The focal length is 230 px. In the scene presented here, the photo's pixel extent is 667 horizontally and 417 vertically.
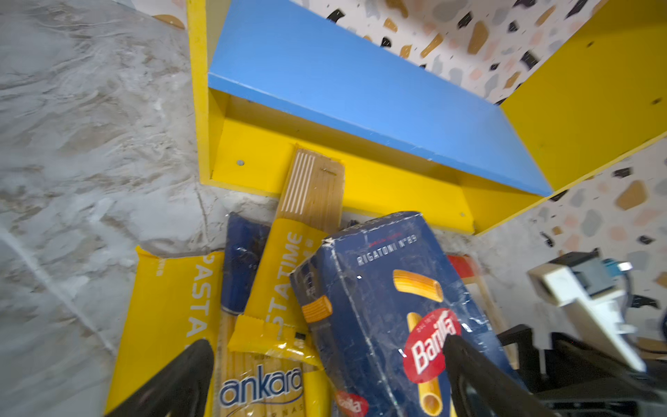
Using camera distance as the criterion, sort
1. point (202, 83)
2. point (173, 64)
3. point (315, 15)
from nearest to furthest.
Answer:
point (202, 83)
point (315, 15)
point (173, 64)

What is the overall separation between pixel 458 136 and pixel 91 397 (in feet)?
1.486

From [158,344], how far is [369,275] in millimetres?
179

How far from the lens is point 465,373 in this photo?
3.10 inches

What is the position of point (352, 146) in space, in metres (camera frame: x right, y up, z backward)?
(0.043, 0.127, -0.433)

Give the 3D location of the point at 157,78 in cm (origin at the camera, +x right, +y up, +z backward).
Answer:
(-25.3, 19.6, -34.6)

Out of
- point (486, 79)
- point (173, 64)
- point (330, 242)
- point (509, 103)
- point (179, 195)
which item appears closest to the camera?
point (330, 242)

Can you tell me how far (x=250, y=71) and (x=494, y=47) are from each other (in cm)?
59.6

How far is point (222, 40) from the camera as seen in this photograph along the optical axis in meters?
0.212

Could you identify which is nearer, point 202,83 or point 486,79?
point 202,83

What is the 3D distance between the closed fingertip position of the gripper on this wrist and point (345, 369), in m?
0.079

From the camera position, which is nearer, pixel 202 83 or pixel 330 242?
pixel 330 242

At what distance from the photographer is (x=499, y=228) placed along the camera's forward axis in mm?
526

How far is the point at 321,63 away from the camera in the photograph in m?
0.264

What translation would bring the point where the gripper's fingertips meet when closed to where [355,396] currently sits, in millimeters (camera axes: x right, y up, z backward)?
(18, -57, -60)

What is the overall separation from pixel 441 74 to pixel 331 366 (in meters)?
0.639

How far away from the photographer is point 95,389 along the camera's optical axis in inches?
7.19

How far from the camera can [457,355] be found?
3.30 inches

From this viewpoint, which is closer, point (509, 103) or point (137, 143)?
point (137, 143)

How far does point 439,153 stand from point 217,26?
9.88 inches

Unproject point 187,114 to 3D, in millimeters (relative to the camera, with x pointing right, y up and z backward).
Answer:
(-203, 142, -337)

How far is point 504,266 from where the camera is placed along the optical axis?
47.1 centimetres

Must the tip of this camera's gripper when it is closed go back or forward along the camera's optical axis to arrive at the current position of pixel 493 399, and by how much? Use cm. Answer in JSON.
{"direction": "back", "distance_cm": 2.8}

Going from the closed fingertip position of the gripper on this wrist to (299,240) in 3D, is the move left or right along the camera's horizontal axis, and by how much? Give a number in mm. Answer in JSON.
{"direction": "left", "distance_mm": 31}

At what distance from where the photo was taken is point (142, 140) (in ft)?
0.960

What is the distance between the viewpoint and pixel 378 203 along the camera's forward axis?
39.2 cm

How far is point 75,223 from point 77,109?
0.481 feet
